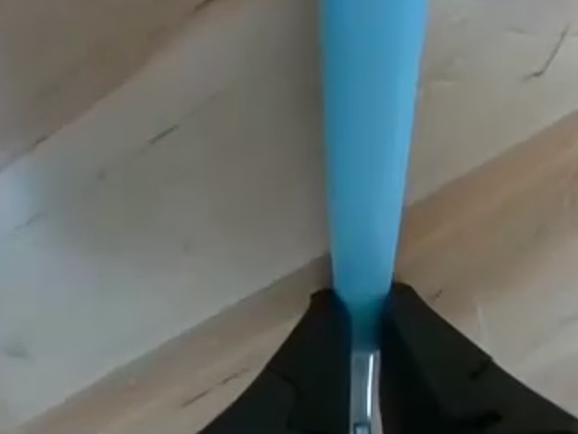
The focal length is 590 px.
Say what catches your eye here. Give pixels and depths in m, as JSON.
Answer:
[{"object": "thin blue-green utensil handle", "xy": [370, 81], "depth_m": 0.083}]

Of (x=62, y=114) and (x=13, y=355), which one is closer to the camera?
(x=62, y=114)

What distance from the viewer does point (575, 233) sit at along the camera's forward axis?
102 millimetres

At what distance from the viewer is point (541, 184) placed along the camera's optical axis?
0.322 ft

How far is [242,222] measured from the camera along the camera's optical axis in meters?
0.103

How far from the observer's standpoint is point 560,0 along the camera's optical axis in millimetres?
85

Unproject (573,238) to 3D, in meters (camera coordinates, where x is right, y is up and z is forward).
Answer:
(0.051, -0.004, 0.102)

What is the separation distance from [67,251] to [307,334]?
0.049m

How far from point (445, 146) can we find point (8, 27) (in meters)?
0.071

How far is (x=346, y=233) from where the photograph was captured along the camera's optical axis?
0.096 m

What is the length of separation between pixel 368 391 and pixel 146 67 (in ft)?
0.202

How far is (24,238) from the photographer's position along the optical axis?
0.348 ft

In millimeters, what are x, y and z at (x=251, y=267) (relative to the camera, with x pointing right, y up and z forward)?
(-7, -9, 107)

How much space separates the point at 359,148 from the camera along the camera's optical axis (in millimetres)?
89

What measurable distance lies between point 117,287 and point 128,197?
1.9 cm

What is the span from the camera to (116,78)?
0.303 feet
